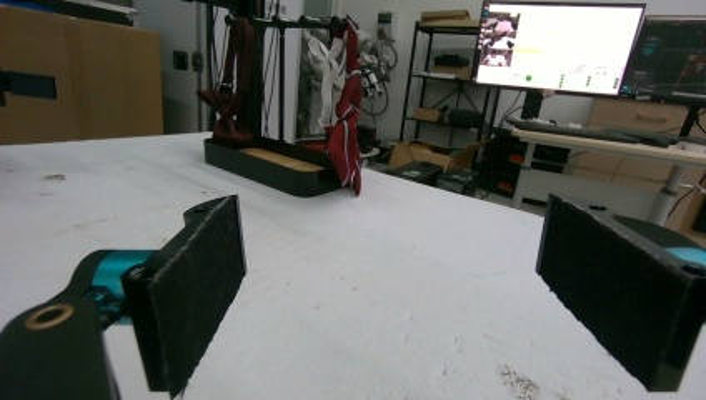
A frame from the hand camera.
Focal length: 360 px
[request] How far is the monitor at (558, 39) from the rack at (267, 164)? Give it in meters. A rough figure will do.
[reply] 1.57m
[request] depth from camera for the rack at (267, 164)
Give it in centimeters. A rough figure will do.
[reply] 41cm
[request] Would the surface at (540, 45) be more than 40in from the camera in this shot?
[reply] Yes
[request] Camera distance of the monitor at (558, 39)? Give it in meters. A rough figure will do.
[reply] 1.50m
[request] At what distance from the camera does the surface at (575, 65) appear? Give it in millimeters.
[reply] 1506mm
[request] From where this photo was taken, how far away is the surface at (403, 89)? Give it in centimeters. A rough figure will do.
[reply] 340cm
